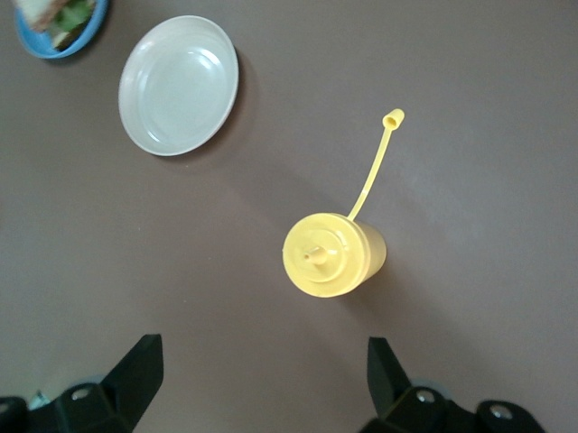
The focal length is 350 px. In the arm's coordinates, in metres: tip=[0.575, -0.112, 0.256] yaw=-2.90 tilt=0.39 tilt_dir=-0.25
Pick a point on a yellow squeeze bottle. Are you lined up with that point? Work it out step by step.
Yellow squeeze bottle: pixel (331, 252)
Going straight down, the gripper lands at: (354, 282)
Error right in the picture ~ 0.011 m, after correcting for the viewing angle (in raw pixels, the point is left of the landing spot)
Error up in the picture ~ 0.041 m
Picture right, in the arm's axes = (cos(yaw), sin(yaw)) = (cos(-2.90), sin(-2.90)) = (-0.971, -0.239)
Picture up, in the arm's axes = (-sin(yaw), cos(yaw)) = (0.239, -0.971)
Move = error right * picture right + error up * picture up = 0.011 * (-0.971, -0.239) + 0.041 * (0.239, -0.971) = (-0.001, -0.042) m
New position = tip + move = (0.575, -0.112) + (-0.001, -0.042) = (0.574, -0.154) m
Length of the move = sqrt((-0.001)**2 + (-0.042)**2) = 0.042 m
Lined up (within 0.02 m)? 0.042 >= 0.02, so no
